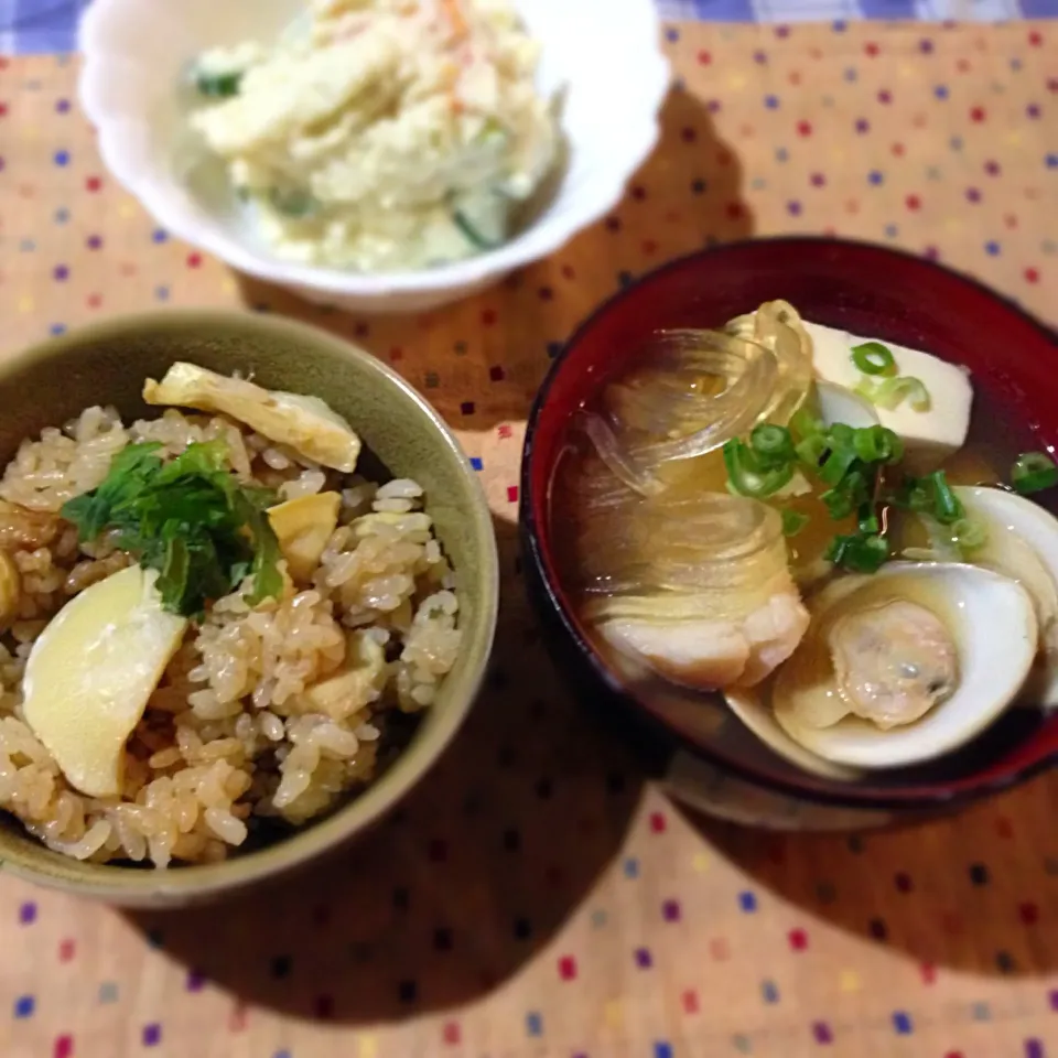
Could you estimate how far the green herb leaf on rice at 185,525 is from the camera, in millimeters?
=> 329
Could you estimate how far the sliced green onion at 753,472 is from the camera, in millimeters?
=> 351
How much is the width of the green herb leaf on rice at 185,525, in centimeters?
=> 4.2
